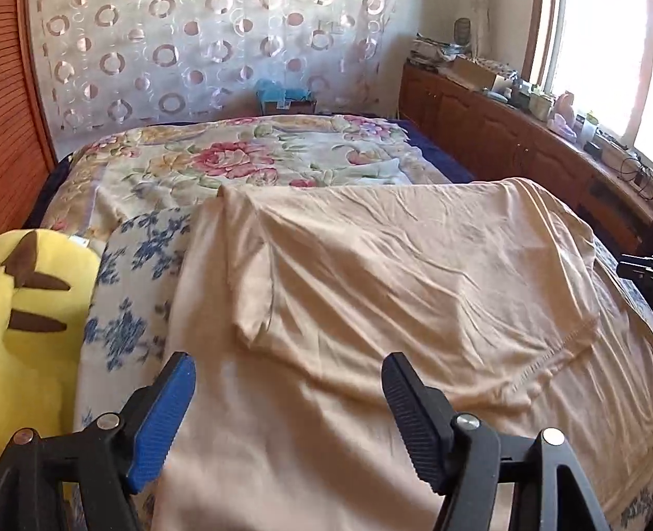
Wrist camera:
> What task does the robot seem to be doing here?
Folding or spreading a cloth
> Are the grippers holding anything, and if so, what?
No, neither gripper appears to be holding anything.
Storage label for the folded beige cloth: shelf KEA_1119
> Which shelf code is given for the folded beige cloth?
KEA_1119
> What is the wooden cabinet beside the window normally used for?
It is used for storing things inside and setting items on top.
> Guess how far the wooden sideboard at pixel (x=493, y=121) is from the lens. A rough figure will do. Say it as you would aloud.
One thousand four hundred eight millimetres
